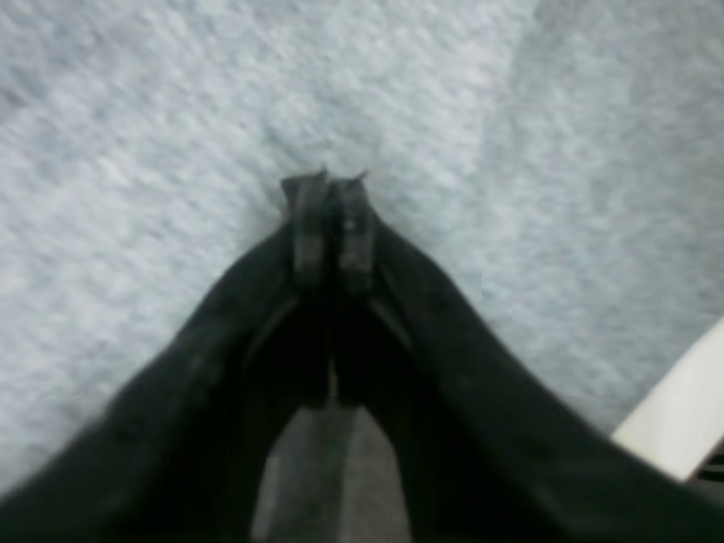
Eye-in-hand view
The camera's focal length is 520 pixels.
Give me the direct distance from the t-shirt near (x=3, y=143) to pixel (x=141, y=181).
approximately 2.5 centimetres
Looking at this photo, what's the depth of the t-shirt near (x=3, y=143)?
approximately 9.5 centimetres
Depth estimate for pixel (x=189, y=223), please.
approximately 11.0 centimetres
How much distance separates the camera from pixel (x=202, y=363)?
approximately 7.0 centimetres
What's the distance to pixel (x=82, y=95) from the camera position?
approximately 9.9 centimetres
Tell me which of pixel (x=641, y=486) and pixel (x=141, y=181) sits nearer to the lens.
pixel (x=641, y=486)
